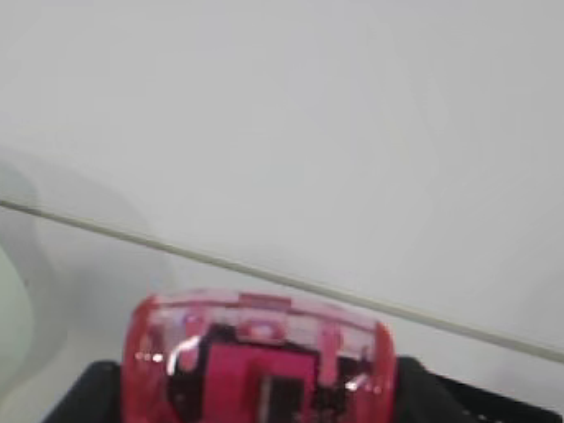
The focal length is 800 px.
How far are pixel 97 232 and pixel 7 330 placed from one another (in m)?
0.081

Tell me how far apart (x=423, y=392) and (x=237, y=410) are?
24mm

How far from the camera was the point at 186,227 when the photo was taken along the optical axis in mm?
314

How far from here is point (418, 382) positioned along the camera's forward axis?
10.8 centimetres

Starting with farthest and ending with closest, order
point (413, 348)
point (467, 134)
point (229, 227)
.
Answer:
point (467, 134) > point (229, 227) > point (413, 348)

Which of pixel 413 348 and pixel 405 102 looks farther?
pixel 405 102

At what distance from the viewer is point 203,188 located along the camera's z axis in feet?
1.071

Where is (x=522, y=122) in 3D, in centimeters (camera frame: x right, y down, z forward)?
(10.0, -3.7, 34.3)

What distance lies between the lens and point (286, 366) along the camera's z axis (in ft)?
0.335

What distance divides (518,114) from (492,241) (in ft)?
0.230

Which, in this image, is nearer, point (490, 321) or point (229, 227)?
point (490, 321)

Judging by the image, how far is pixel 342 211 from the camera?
12.45 inches

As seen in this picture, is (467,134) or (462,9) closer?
(467,134)

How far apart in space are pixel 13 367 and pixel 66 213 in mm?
96

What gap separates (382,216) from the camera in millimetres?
314

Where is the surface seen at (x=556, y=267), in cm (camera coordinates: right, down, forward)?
(9.9, 2.0, 29.6)

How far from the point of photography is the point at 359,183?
0.325 m

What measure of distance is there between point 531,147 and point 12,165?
216 millimetres

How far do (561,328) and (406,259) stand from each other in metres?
0.057

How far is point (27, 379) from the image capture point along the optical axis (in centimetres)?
27.4

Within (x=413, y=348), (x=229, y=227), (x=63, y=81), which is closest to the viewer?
(x=413, y=348)

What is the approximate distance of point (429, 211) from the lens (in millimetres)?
315

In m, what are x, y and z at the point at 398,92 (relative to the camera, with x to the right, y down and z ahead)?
(0.051, -0.052, 0.358)
